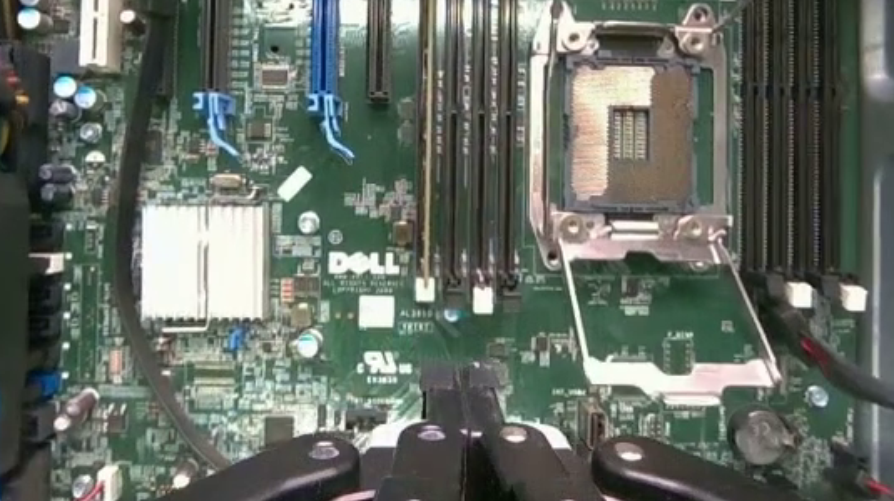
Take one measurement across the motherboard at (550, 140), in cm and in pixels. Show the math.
Real size: about 30.8 cm
Edge pixels: (52, 142), (856, 140)
Size in the image = sqrt((856 - 52)^2 + (142 - 140)^2) = 804 px
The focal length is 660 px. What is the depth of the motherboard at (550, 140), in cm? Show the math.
Depth = focal length * real size / size in the image = 660 * 30.8 / 804 = 25.3 cm
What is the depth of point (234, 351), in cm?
24.6
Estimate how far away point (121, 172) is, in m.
0.238
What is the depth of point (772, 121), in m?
0.250
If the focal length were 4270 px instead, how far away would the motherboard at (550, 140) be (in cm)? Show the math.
Depth = focal length * real size / size in the image = 4270 * 30.8 / 804 = 163.6 cm
